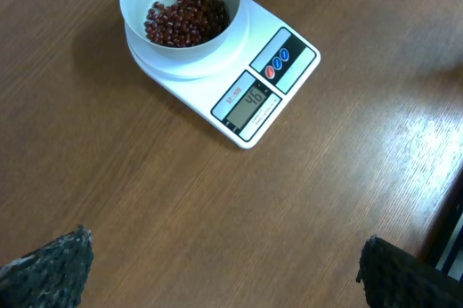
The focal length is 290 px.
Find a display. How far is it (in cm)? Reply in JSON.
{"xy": [251, 101], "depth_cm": 33.3}
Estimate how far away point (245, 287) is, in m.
0.31
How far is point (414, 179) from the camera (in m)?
0.34
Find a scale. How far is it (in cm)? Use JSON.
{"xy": [237, 85], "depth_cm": 33.3}
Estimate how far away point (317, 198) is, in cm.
32.9
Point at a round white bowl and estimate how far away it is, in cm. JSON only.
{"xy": [133, 1], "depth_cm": 29.9}
